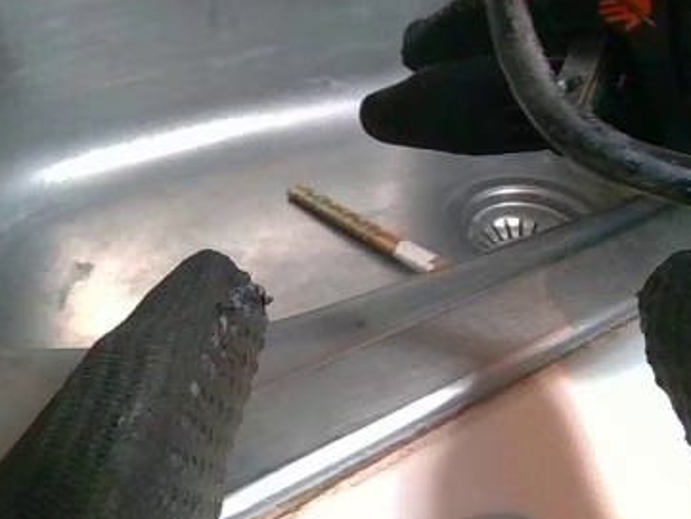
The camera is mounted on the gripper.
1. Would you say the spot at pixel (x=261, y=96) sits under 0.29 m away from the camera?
no
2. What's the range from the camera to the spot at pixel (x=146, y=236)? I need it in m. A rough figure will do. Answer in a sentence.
The distance from the camera to the spot at pixel (x=146, y=236) is 0.46 m.
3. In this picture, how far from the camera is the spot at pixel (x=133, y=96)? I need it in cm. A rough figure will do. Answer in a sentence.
Looking through the camera, the spot at pixel (x=133, y=96) is about 48 cm away.
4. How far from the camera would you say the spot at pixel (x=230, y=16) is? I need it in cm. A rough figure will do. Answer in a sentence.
The range from the camera to the spot at pixel (x=230, y=16) is 49 cm.
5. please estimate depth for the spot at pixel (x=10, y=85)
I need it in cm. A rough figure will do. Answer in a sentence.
Seen from the camera, the spot at pixel (x=10, y=85) lies at a depth of 44 cm.
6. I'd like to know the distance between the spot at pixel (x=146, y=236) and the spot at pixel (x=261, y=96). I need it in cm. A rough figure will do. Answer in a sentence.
Measured point to point, the spot at pixel (x=146, y=236) and the spot at pixel (x=261, y=96) are 13 cm apart.
